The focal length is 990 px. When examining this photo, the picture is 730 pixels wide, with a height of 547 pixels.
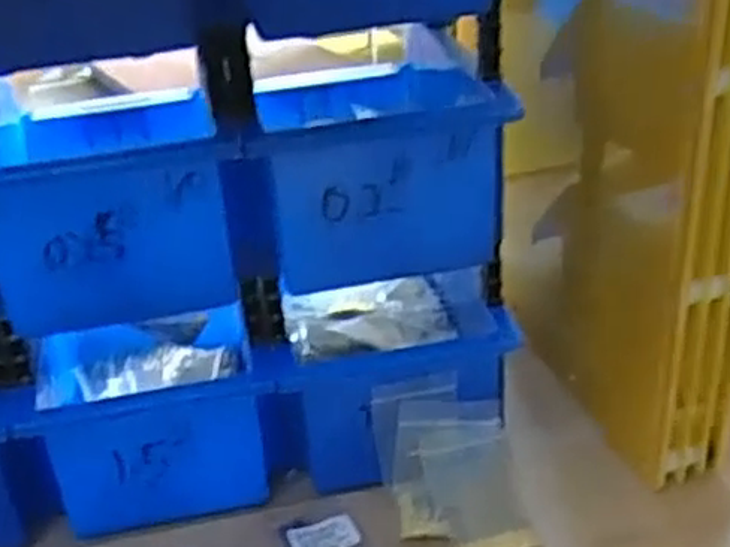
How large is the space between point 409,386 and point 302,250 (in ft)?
0.289

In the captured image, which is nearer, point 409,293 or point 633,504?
point 633,504

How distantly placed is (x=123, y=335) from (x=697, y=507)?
0.329 metres

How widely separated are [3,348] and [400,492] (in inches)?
7.52

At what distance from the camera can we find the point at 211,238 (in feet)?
1.322

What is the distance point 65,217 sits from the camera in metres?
0.385

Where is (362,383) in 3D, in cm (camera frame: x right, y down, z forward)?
(-0.1, 5.0, 45.4)

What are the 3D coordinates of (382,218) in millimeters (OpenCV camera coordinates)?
(7, -23, 418)

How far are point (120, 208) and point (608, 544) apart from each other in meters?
0.266

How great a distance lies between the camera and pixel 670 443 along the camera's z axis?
0.462 m

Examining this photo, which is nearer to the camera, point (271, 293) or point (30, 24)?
point (30, 24)

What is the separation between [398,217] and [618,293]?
0.138 meters

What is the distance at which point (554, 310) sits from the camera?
1.932ft

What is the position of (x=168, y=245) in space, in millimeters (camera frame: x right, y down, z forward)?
(-80, -11, 402)

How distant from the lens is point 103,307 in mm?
411

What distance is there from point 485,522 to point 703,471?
109 mm

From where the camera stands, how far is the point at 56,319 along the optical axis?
1.344 ft

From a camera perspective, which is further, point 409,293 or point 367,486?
point 409,293

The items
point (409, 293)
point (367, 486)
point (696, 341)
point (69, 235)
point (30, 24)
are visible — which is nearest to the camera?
point (30, 24)

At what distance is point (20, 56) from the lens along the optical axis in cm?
36.0

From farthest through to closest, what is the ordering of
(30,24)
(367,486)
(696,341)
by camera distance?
1. (367,486)
2. (696,341)
3. (30,24)

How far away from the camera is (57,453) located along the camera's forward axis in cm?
44.0

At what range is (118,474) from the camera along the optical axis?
1.461 feet
